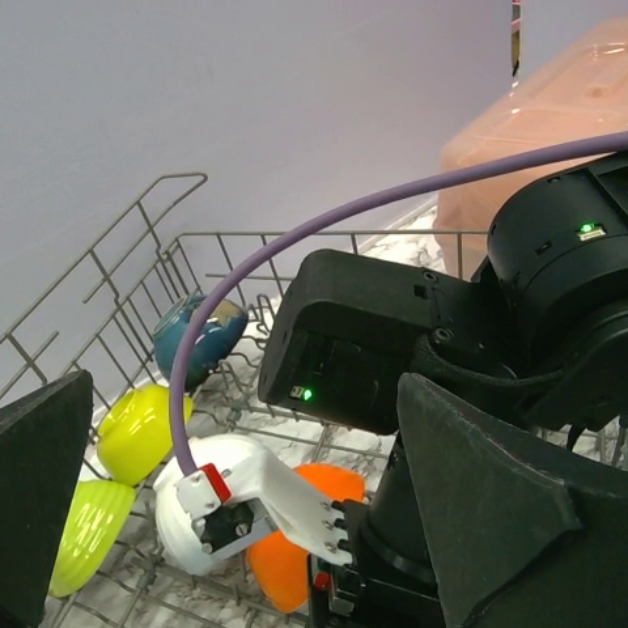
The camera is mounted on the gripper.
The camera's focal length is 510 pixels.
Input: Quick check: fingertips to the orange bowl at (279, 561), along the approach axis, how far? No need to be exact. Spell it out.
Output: Two centimetres
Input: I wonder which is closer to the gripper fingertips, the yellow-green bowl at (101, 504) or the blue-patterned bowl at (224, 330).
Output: The yellow-green bowl
